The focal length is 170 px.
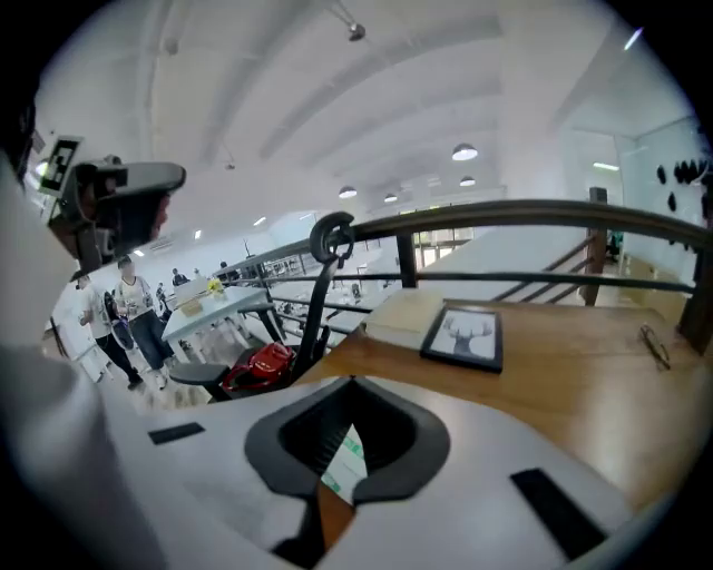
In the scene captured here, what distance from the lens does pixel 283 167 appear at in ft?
12.943

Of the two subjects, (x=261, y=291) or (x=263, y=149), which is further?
(x=263, y=149)

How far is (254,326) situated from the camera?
2.058 meters

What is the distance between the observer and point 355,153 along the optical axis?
12.846ft

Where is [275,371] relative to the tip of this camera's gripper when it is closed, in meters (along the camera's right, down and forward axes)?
(-0.357, 0.312, 0.569)

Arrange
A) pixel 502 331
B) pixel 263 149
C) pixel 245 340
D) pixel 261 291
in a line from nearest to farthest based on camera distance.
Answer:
1. pixel 502 331
2. pixel 261 291
3. pixel 245 340
4. pixel 263 149

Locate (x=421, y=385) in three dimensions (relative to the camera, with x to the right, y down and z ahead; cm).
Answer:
(10.7, 15.7, 24.6)

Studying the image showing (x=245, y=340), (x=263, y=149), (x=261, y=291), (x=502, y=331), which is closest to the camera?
(x=502, y=331)

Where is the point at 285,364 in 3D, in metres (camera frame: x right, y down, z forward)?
(-0.331, 0.347, 0.717)

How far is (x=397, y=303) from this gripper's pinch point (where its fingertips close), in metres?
0.366

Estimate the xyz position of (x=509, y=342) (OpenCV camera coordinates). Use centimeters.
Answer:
(30.9, 10.5, 26.3)

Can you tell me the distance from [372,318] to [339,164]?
5.435m

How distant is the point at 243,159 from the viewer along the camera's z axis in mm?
3047

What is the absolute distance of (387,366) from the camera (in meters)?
0.304

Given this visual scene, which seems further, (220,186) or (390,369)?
(220,186)

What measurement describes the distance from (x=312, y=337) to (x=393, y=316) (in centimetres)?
23.3

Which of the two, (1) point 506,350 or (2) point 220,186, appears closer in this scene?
(1) point 506,350

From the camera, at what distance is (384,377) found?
28.1 cm

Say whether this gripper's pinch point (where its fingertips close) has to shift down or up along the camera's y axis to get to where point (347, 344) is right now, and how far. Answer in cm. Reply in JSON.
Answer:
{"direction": "down", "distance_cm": 7.9}

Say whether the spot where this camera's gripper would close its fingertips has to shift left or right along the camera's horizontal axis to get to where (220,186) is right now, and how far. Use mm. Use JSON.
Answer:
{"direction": "left", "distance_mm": 3607}

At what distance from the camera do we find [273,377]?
0.667 meters

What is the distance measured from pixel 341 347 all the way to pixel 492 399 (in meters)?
0.314

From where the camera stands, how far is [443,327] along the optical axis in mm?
357

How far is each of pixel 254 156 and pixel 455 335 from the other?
5175 mm

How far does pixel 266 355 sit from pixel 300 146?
15.478 feet

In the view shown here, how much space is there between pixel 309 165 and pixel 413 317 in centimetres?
546.0

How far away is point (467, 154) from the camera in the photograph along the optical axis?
234.3cm
